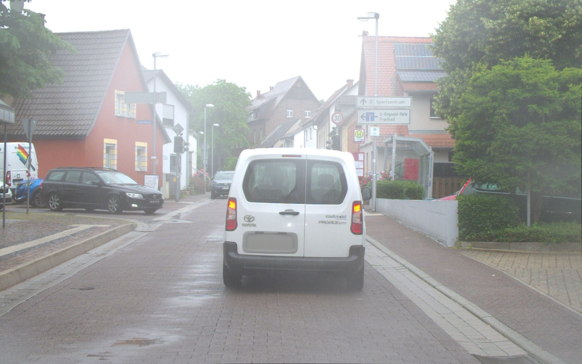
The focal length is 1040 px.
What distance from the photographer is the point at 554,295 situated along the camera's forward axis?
41.7 feet

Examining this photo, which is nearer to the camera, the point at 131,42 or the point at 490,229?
the point at 490,229

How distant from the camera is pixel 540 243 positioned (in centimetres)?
1948

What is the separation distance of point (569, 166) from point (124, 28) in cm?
3290

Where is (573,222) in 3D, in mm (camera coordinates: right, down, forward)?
(5673, 878, 20713)

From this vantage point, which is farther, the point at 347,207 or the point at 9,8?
the point at 9,8

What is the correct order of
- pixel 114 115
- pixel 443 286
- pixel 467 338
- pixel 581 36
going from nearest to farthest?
pixel 467 338 < pixel 443 286 < pixel 581 36 < pixel 114 115

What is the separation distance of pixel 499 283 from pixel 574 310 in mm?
2565

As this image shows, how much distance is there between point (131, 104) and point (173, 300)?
3760 cm

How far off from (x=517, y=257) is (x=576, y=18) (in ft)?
62.1

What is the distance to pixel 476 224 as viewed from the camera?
65.4 feet

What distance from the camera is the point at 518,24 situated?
1355 inches

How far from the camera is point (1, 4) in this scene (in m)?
24.0

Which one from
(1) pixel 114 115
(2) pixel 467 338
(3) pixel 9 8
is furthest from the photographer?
(1) pixel 114 115

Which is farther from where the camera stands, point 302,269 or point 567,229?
point 567,229

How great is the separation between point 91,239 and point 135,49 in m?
30.5

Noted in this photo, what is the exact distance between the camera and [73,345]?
916 centimetres

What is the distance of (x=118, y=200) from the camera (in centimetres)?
3376

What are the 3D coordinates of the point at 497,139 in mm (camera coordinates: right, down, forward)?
(4124, -770, 20506)

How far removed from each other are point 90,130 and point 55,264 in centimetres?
3052

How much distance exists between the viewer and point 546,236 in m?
19.4

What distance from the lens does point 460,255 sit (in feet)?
60.3

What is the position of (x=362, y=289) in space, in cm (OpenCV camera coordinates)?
(87, 131, 1240)
